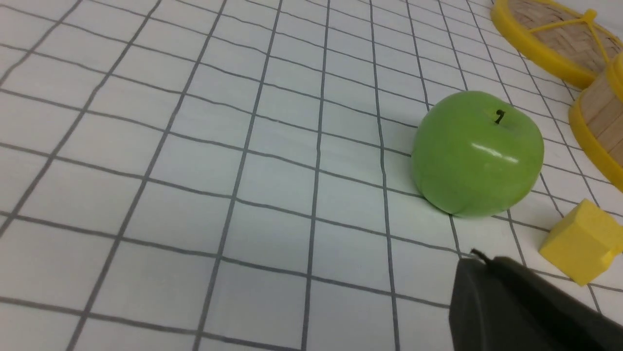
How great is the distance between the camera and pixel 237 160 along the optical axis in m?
0.26

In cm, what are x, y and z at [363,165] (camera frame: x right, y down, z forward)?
(3.3, -1.0, 29.4)

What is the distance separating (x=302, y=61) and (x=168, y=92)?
119 millimetres

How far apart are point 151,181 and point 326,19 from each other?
0.856 feet

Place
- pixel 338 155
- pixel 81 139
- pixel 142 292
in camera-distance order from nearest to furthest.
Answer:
pixel 142 292 < pixel 81 139 < pixel 338 155

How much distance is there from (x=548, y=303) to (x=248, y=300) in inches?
5.48

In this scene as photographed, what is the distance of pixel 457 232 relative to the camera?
27.9 centimetres

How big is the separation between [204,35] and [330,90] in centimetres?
10.6

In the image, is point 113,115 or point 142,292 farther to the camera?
point 113,115

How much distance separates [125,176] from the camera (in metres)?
0.23

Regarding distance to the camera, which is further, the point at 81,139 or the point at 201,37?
the point at 201,37

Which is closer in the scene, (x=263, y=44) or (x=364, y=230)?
(x=364, y=230)

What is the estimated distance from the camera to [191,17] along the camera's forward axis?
35.0 cm

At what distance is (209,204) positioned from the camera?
9.20 inches

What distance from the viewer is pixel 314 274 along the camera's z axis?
8.84 inches

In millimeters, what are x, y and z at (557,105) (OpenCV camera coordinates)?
(251, -78, 455)

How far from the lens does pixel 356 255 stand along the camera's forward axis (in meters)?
0.24

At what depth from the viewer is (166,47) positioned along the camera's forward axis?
0.32m

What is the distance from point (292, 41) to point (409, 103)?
0.368 ft

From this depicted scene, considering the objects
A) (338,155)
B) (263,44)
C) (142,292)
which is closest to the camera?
(142,292)

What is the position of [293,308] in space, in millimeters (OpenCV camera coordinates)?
(-10, 60, 208)

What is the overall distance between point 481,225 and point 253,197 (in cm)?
15.3

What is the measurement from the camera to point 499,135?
0.808 ft
